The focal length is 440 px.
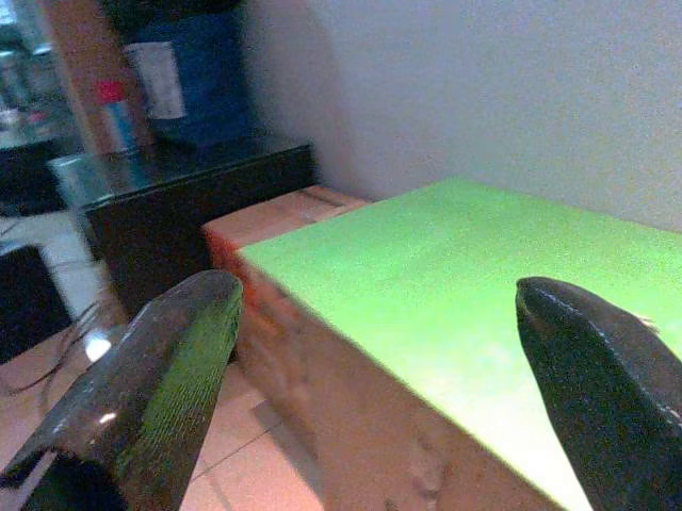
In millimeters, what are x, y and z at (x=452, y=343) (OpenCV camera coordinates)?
(95, 77, 399)

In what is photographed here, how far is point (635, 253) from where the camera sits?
1.735 ft

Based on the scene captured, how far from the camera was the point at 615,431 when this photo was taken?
6.8 centimetres

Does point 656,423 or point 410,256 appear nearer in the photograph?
point 656,423

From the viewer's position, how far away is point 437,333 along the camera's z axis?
0.41 metres

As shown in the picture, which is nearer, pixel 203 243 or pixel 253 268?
pixel 253 268

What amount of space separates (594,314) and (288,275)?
45.9cm

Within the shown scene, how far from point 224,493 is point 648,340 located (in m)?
0.92

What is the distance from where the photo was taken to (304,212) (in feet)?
3.07

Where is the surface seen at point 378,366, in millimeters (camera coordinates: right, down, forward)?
(27, 95, 382)

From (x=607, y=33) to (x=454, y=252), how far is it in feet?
1.09

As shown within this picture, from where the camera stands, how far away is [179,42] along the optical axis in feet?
3.12

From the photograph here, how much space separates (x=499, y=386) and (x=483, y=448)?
59 mm

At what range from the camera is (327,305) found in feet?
1.52

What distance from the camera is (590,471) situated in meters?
0.07

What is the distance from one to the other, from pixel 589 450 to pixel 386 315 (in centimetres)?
36.9

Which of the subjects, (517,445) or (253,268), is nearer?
(517,445)

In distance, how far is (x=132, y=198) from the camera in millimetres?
828

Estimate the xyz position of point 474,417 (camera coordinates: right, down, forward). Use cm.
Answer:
(9.4, 11.9, 32.5)

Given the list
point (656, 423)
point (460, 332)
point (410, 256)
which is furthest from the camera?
point (410, 256)

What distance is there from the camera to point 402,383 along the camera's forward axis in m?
0.36

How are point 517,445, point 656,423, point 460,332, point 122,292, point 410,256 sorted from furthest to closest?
point 122,292, point 410,256, point 460,332, point 517,445, point 656,423
